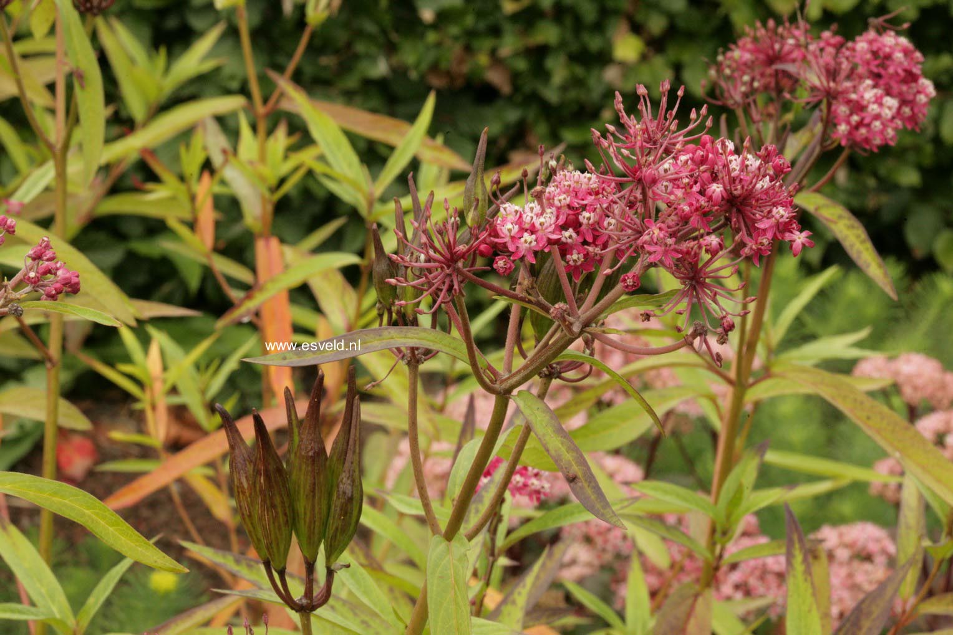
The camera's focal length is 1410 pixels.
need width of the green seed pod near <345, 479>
1.1 cm
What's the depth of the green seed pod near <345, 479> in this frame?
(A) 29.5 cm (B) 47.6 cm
B
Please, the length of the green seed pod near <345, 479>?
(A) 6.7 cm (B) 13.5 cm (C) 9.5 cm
A
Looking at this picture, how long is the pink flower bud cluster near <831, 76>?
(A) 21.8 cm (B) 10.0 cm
B
